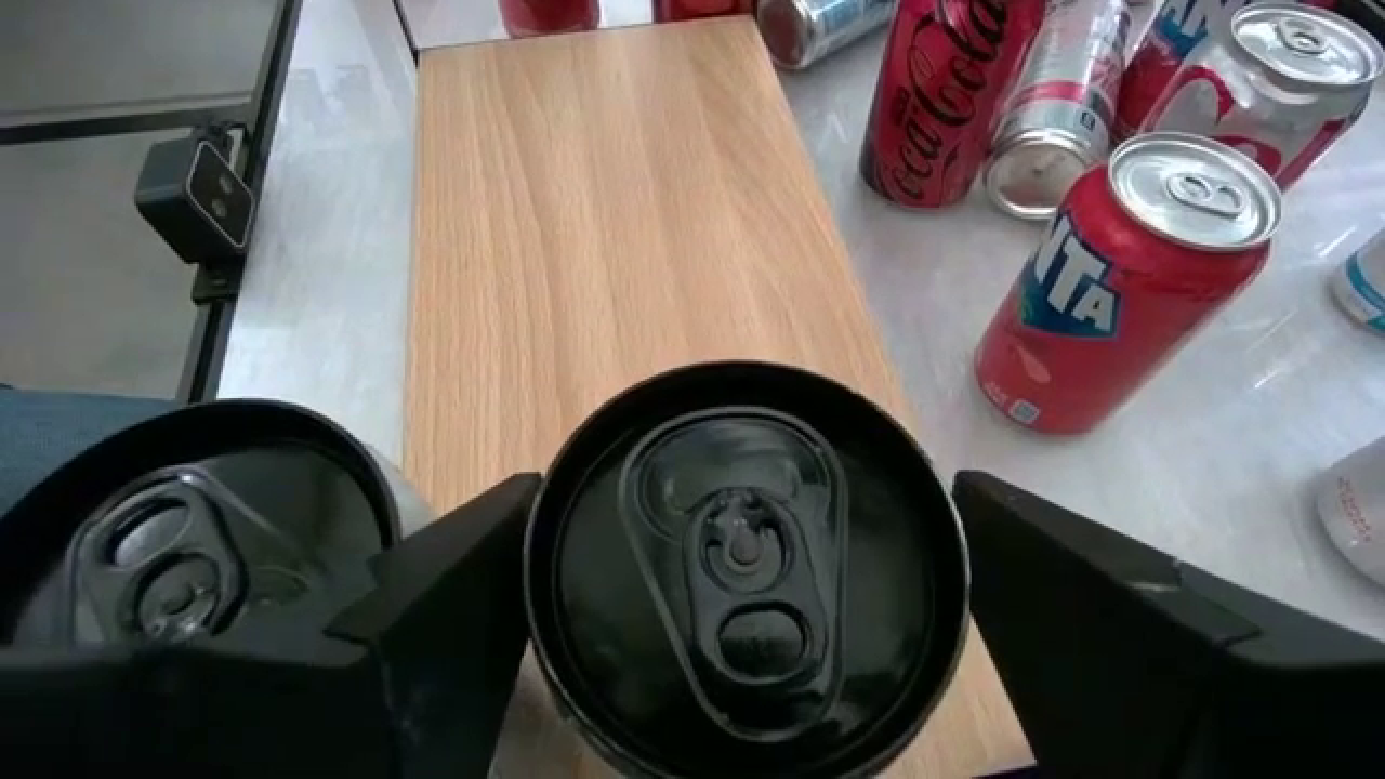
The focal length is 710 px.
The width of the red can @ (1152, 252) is 2.4 inches.
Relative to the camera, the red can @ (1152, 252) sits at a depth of 8.9 inches.
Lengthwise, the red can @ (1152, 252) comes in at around 5.0 inches.
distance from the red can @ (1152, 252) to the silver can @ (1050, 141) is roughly 5.8 inches
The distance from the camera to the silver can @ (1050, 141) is 13.7 inches.
